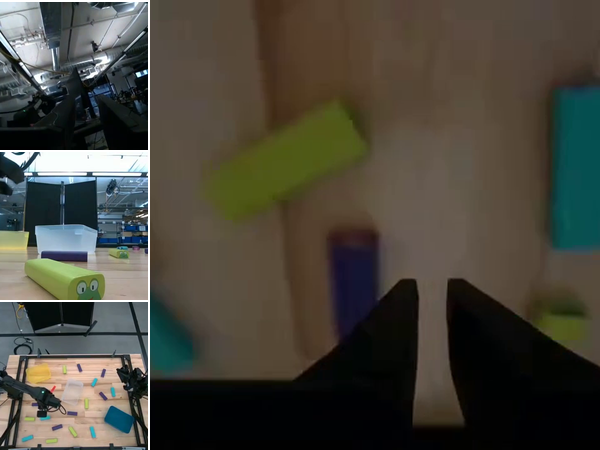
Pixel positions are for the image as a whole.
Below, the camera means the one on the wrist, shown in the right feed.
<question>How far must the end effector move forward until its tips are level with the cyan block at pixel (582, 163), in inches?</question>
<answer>3.1 in along the approach axis.</answer>
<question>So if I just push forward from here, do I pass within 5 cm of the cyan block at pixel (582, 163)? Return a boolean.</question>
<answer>False</answer>
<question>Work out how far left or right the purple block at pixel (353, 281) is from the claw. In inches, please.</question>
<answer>Roughly 1.3 in left for the purple block at pixel (353, 281).</answer>
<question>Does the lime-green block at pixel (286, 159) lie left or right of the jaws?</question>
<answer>Left, judging by the image.</answer>
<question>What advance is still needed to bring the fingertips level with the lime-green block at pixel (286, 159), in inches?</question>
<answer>About 3.2 in.</answer>
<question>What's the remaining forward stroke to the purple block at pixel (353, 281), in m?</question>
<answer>The purple block at pixel (353, 281) is 0.093 m ahead.</answer>
